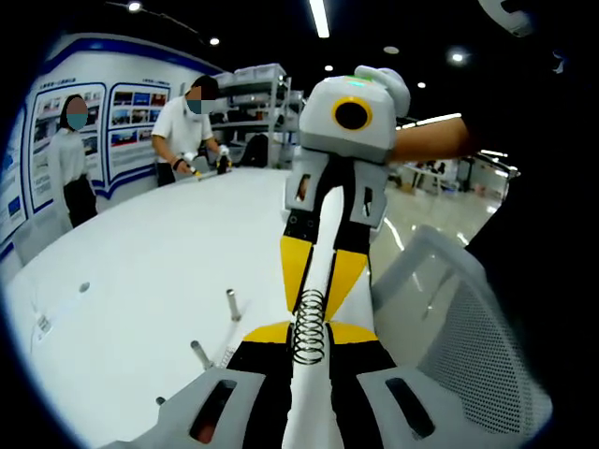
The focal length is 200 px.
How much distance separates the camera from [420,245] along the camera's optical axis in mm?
291

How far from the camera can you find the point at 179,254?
1.320 feet

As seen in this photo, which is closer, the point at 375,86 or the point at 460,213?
the point at 375,86

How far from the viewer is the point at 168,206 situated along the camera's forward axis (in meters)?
0.692

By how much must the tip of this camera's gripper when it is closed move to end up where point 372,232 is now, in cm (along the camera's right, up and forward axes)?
(4.3, 5.6, 1.7)

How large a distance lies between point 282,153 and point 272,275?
101.34 inches

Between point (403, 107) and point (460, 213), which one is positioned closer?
point (403, 107)

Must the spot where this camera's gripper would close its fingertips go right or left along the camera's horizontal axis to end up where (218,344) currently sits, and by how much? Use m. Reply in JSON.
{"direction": "left", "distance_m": 0.123}

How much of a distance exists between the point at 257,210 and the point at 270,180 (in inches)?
22.69

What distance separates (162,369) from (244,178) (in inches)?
48.55

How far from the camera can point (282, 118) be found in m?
2.296

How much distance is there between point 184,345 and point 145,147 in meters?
2.487

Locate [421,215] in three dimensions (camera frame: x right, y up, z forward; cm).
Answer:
(201.8, 23.6, 300.1)

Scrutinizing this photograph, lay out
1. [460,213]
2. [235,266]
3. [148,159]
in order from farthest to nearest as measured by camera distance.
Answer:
1. [460,213]
2. [148,159]
3. [235,266]

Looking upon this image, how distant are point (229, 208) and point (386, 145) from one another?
26.47 inches

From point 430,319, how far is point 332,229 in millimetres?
403

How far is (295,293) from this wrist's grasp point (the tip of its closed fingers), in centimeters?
2.2

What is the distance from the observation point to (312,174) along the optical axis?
149 millimetres

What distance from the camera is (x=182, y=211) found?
25.35 inches

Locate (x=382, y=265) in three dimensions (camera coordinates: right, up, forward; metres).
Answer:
(0.707, -0.328, 1.694)

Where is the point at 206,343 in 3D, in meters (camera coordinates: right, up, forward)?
(-0.138, -0.160, 0.219)

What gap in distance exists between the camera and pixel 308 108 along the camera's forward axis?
0.406 feet

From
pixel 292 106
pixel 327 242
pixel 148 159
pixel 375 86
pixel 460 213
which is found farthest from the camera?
pixel 460 213

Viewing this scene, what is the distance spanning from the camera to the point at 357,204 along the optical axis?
0.138 m

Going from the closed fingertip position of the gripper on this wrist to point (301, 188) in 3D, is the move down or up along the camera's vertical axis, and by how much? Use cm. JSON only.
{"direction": "up", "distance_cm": 8.9}

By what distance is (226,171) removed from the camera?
1.386m

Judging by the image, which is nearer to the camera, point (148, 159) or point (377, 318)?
point (377, 318)
